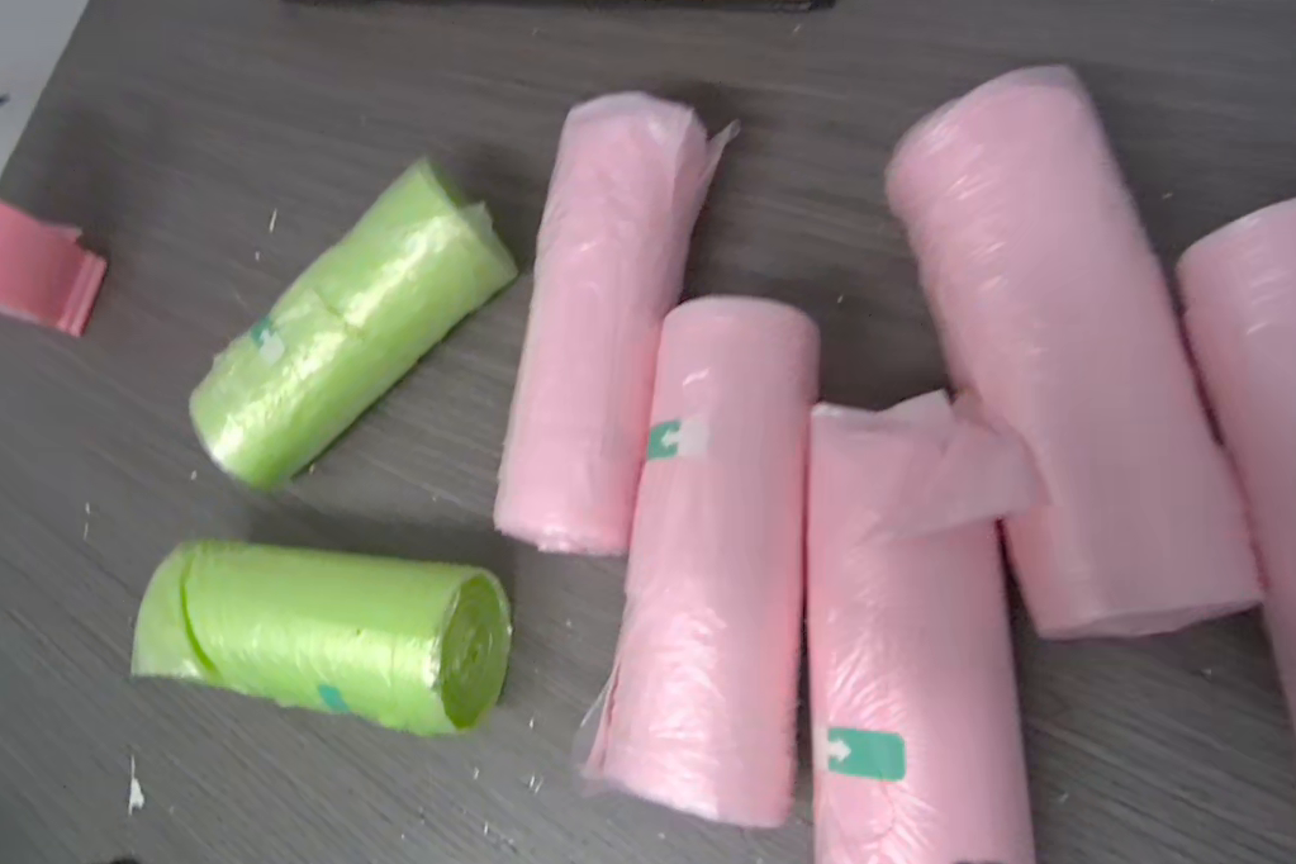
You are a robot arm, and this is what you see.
> Sanity check: how long is the lime-green roll @ (421, 264) really, in cm?
~13.7 cm
> Tell me the distance from the camera to the lime-green roll @ (421, 264). Answer in cm.
~31.0 cm
